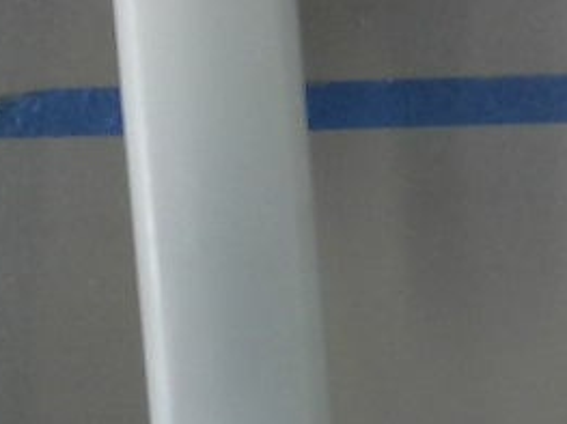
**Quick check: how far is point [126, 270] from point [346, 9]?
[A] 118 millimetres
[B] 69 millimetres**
B

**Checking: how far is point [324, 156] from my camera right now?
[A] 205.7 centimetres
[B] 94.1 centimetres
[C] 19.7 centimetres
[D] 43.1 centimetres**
C

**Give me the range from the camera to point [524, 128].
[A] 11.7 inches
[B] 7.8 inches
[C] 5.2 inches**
B

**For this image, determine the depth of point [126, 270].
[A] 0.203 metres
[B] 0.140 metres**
A

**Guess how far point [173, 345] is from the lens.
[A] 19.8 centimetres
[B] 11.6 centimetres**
B

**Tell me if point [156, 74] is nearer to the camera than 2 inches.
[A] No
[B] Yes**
A

